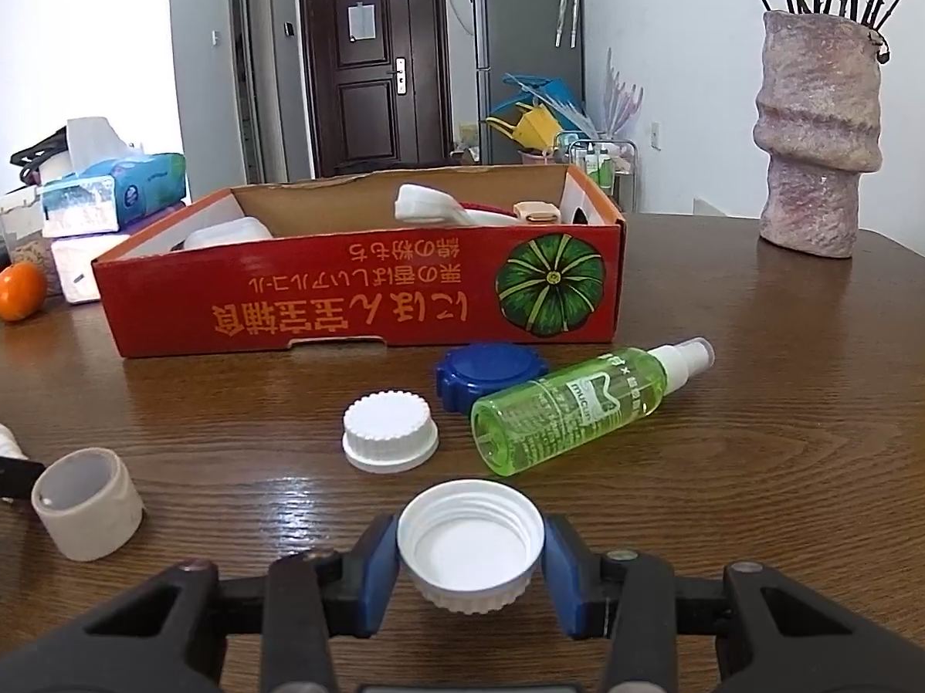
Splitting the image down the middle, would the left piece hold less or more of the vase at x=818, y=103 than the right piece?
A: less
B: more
A
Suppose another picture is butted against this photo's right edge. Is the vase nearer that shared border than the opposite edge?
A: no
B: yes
B
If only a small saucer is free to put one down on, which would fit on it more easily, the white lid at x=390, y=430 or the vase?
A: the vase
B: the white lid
B
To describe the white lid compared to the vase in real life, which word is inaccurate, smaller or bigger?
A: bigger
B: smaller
A
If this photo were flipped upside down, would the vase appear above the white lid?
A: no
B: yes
A
